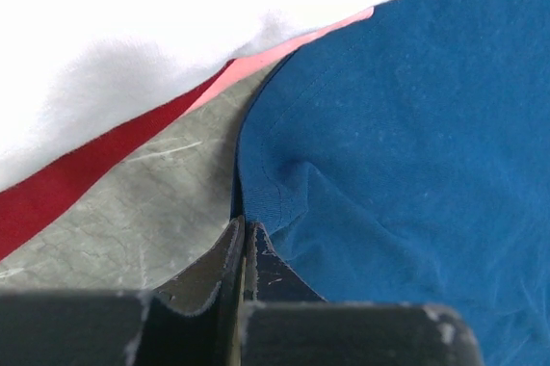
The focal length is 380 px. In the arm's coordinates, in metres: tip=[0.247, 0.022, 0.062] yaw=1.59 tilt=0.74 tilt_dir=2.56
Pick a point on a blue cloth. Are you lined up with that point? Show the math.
Blue cloth: at (405, 155)
Where the gripper would land, going straight down: (205, 192)
Gap right in the picture ≈ 0.139 m
Gap up in the picture ≈ 0.006 m
Picture right, in the arm's axes = (cos(yaw), sin(yaw)) = (cos(1.59), sin(1.59)) = (-0.019, 1.000)
Picture up, in the arm's axes = (-sin(yaw), cos(yaw)) = (-1.000, -0.019)
Move = gap right × picture right + gap up × picture up = 0.139 × (-0.019, 1.000) + 0.006 × (-1.000, -0.019) = (-0.009, 0.139) m
Target = tip + move = (0.247, 0.022) + (-0.009, 0.139) = (0.238, 0.161) m
Length of the move = √((-0.009)² + 0.139²) = 0.139 m
Lined up (within 0.02 m)? 0.139 ≥ 0.02, so no
